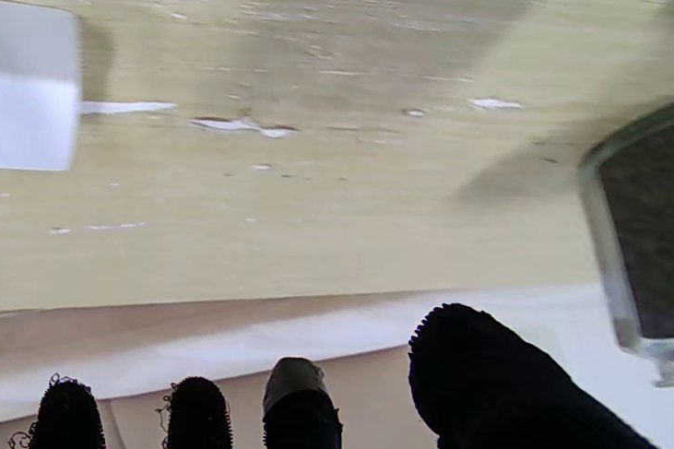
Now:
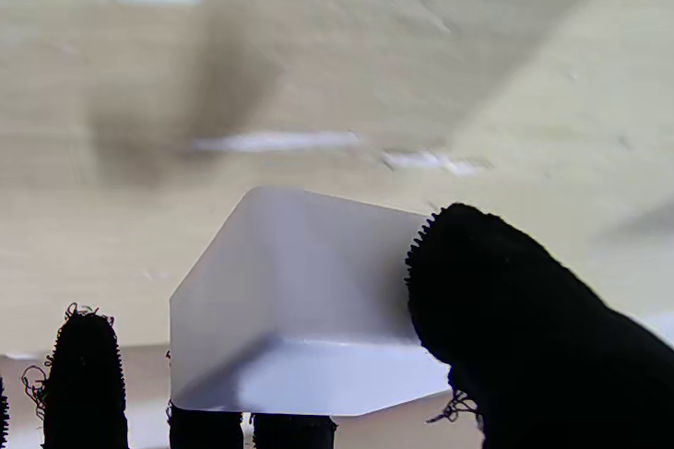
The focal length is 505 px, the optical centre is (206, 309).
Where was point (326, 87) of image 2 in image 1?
[119, 65]
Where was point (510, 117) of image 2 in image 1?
[290, 90]
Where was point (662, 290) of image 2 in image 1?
[554, 256]
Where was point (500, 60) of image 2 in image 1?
[249, 44]
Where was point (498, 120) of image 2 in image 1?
[281, 92]
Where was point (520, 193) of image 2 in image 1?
[345, 157]
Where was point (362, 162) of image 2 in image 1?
[186, 128]
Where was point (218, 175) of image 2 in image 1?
hidden
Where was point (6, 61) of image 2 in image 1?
out of view
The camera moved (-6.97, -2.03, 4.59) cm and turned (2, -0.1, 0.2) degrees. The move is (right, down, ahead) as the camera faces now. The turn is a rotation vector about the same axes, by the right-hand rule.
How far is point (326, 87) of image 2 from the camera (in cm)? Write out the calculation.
Same point in image 1: (119, 65)
Lens distortion: small
Corrected for the turn = (119, 65) rotated by (-2, 0.1, -0.2) degrees = (120, 87)
Shift in x = 120 - 326 = -206 px
Pixels from centre = 120 - 206 = -86 px
Depth = (focal length * move right - pixels from centre * move ahead) / shift = (505 * (-6.97) - (-86) * 4.59) / (-206) = (-3519.85 - (-394.74)) / (-206) = -3125.11 / (-206) = 15.2 cm
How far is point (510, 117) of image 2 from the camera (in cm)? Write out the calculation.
Same point in image 1: (290, 90)
Lens distortion: small
Corrected for the turn = (290, 90) rotated by (-2, 0.1, -0.2) degrees = (289, 110)
Shift in x = 289 - 510 = -221 px
Pixels from centre = 289 - 206 = 83 px
Depth = (focal length * move right - pixels from centre * move ahead) / shift = (505 * (-6.97) - 83 * 4.59) / (-221) = (-3519.85 - 380.97) / (-221) = -3900.82 / (-221) = 17.7 cm
